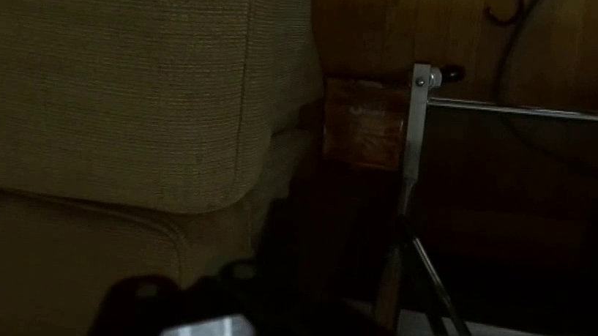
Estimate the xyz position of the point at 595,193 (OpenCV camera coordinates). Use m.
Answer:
(0.475, 0.041, 0.829)

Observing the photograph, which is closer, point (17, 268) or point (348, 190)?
point (17, 268)

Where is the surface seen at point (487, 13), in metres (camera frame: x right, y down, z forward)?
(0.291, -0.239, 0.807)

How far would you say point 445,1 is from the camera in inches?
32.22

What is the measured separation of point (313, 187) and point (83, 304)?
41.0cm

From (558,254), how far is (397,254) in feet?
1.572

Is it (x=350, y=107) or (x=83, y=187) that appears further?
(x=350, y=107)

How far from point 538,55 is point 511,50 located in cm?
4.1

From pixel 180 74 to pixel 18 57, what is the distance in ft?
0.520

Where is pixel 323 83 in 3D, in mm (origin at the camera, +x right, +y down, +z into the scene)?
(43, -142, 899)

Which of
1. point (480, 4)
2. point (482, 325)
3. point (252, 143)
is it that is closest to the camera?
point (482, 325)

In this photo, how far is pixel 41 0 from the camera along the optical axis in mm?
504

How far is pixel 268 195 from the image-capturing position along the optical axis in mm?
739

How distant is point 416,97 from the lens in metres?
0.755

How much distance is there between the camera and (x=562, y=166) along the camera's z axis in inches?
32.76

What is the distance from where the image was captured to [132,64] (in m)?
0.502

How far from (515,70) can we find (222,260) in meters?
0.539

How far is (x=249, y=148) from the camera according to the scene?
1.795 feet

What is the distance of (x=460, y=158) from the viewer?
2.862 feet

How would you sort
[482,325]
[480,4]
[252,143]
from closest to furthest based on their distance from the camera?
[482,325] < [252,143] < [480,4]

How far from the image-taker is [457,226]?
90.6cm

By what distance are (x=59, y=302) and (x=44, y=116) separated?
0.208 meters

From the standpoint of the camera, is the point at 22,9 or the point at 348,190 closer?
the point at 22,9
